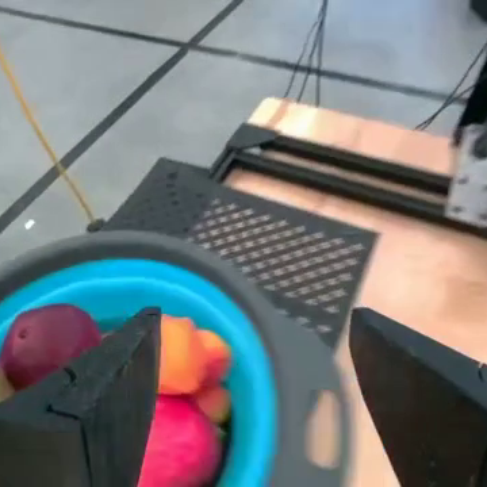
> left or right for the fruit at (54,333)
Left
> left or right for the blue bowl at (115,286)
Left
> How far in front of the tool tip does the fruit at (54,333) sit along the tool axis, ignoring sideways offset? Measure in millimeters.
84 mm
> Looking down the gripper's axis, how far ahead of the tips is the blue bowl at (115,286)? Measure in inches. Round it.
6 in
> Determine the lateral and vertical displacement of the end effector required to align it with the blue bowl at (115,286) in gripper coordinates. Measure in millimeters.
72 mm left; 62 mm down
